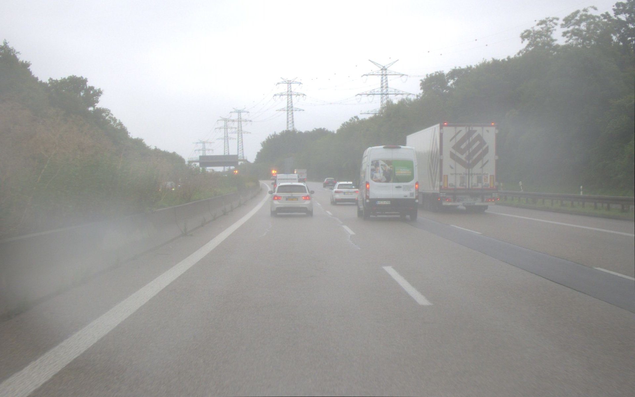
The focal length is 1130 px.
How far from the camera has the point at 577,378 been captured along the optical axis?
8.83 m

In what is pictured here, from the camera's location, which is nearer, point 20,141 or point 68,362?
point 68,362

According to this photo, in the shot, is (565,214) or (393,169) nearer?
(393,169)

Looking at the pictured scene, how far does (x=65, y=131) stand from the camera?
20177 mm

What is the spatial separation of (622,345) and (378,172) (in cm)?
2977

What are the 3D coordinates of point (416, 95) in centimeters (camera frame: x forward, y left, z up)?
(4913, -440, 425)

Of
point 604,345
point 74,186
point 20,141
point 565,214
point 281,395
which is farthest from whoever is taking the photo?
point 565,214

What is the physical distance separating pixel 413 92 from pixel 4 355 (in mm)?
40219

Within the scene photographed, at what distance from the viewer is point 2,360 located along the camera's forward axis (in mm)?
9628

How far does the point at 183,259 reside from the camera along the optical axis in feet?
71.6

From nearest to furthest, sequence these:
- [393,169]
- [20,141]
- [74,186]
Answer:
[20,141] → [74,186] → [393,169]

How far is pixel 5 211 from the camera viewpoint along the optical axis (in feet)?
41.7

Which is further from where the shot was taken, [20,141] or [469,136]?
[469,136]

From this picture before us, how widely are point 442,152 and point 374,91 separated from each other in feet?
12.9

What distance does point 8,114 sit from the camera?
15.9 metres

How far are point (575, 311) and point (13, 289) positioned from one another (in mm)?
6465

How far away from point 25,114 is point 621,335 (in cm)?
884

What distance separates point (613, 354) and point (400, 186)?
30.3m

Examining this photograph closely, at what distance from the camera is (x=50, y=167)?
18269 mm

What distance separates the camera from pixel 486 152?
48900 mm

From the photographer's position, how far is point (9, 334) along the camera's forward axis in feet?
36.5

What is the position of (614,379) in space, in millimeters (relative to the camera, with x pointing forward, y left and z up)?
(8831, -2330, -1433)

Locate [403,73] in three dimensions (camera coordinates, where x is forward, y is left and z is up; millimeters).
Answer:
(48976, -3797, 5199)
